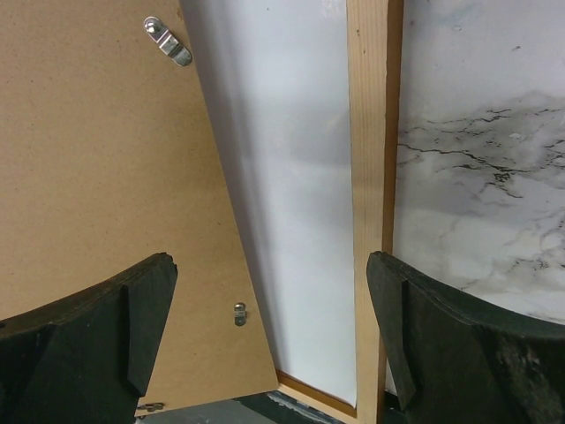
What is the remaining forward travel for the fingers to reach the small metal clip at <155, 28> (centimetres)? Still 8.4 centimetres.
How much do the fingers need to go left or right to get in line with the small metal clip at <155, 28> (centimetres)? 5.2 centimetres to the left to line up with the small metal clip at <155, 28>.
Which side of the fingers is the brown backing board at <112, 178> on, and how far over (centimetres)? Best guess: 8.6 centimetres to the left.
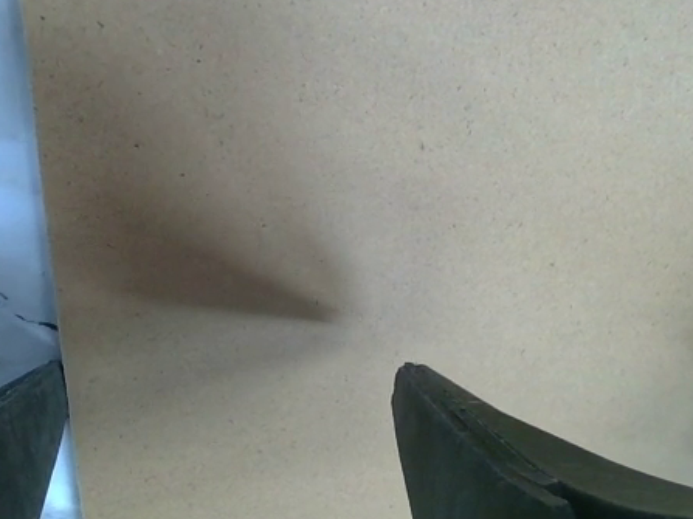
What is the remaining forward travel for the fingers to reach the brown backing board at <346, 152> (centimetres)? Still 3.6 centimetres.
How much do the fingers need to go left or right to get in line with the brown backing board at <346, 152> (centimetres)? 2.6 centimetres to the right to line up with the brown backing board at <346, 152>.
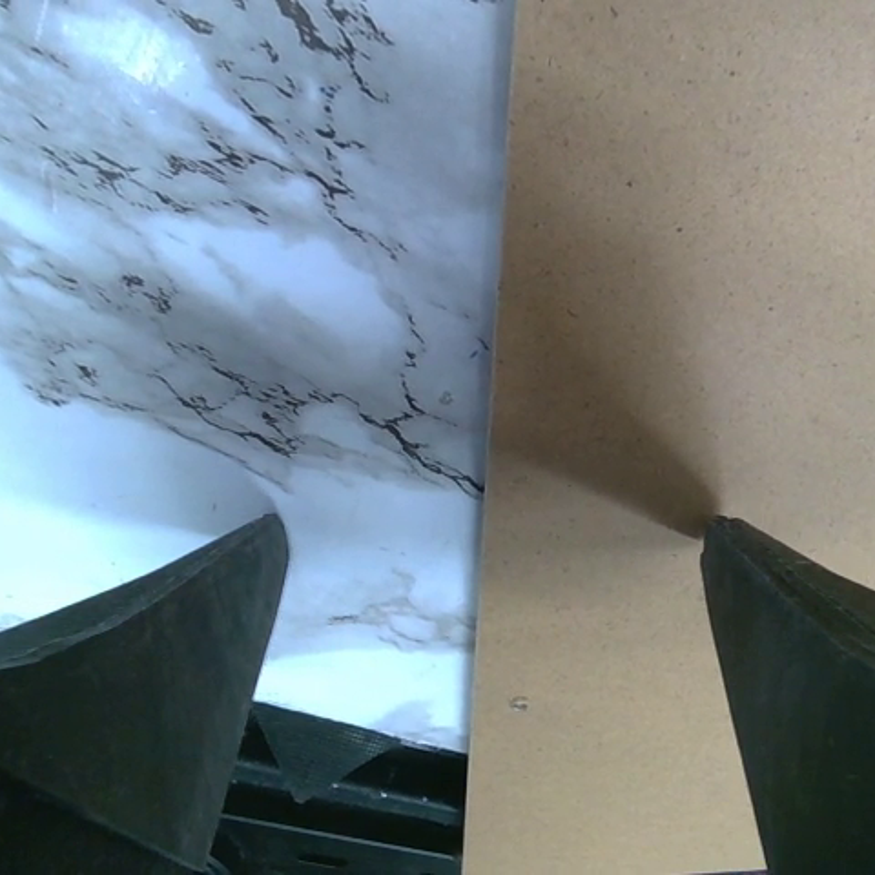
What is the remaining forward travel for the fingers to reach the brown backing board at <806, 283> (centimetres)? Still 2.0 centimetres.
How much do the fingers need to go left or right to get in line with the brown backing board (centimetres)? 5.5 centimetres to the right to line up with the brown backing board.
